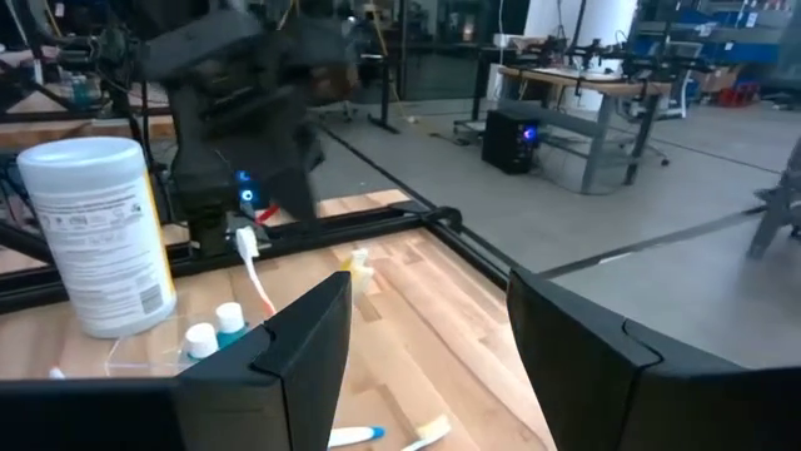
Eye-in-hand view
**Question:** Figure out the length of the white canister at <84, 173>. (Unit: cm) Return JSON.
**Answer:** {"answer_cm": 22.3}

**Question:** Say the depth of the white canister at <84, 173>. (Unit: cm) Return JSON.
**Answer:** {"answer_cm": 39.4}

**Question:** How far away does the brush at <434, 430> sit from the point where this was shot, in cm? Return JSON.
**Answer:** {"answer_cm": 38.4}

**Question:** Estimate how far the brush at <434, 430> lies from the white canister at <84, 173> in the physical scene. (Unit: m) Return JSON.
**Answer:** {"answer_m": 0.421}

